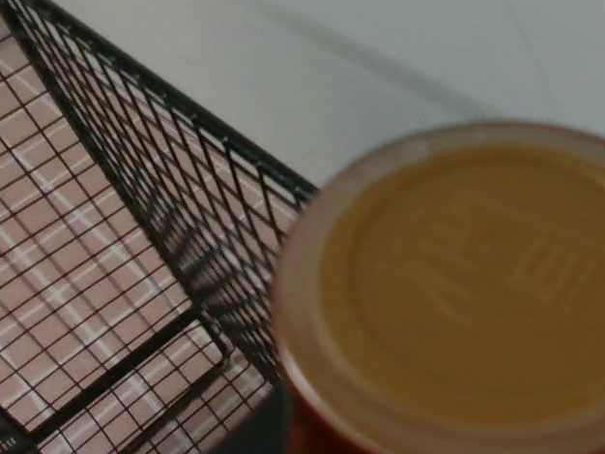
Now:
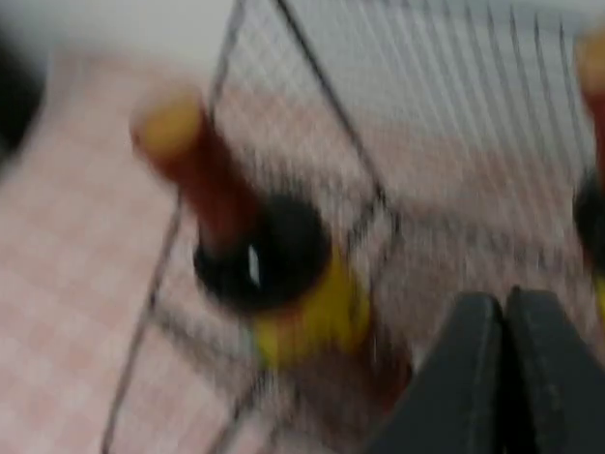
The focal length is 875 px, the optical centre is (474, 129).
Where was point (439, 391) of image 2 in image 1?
on the gripper
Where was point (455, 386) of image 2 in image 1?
on the gripper
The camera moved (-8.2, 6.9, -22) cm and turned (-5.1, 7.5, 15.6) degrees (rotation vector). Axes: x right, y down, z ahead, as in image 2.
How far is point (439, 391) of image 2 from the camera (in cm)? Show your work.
Same point in image 1: it moves with the camera, so can't triangulate
Depth by eye ≈ 8.8 cm
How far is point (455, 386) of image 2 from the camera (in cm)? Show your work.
Same point in image 1: it moves with the camera, so can't triangulate
Depth by eye ≈ 8.8 cm
